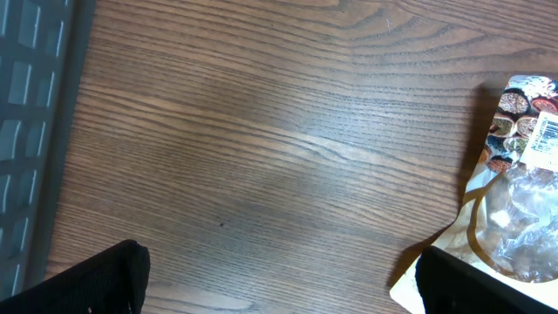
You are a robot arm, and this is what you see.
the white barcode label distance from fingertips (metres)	0.221
